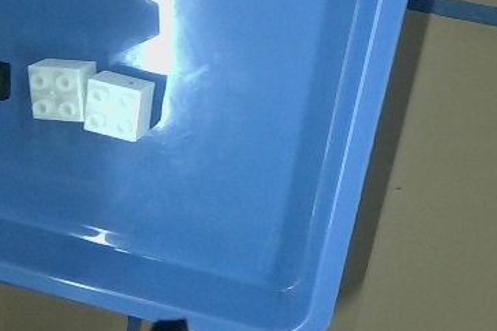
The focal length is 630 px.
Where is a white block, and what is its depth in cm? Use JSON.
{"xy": [117, 100], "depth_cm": 35.8}
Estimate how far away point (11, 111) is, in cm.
39.4
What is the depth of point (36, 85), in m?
0.361
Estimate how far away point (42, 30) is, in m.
0.375
